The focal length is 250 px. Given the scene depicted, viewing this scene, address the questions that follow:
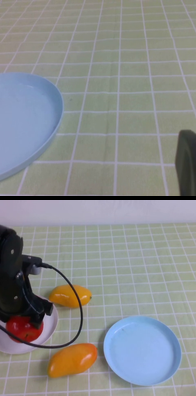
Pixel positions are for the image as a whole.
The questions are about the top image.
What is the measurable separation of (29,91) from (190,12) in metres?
0.40

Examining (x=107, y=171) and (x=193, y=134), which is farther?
(x=107, y=171)

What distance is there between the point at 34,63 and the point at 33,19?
195mm

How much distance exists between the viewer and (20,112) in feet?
1.13

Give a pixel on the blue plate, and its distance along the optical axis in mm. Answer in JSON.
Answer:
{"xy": [9, 122], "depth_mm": 331}

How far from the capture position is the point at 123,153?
27.8cm

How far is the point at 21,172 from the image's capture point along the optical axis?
10.63 inches

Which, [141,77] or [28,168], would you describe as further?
[141,77]

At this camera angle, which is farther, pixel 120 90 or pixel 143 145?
pixel 120 90

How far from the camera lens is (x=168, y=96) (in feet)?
1.14

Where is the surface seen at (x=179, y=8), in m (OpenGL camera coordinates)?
(0.190, 0.209, -0.583)

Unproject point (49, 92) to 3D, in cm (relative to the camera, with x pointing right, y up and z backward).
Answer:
(-6.9, 0.8, -35.8)

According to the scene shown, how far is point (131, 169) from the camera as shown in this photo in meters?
0.26

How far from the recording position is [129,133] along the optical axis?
30.1 centimetres

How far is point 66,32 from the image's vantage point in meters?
0.53

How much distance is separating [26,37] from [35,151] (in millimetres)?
317

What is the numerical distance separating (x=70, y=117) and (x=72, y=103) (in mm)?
28

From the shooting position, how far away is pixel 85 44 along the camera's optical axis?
1.581ft
